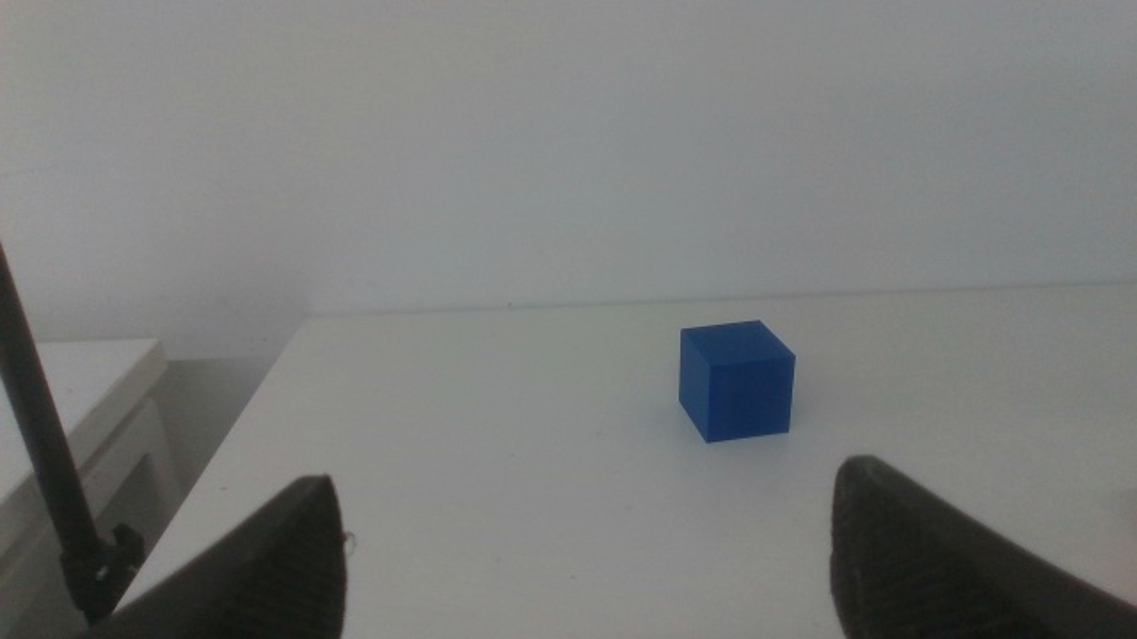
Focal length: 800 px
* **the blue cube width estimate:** 65 mm.
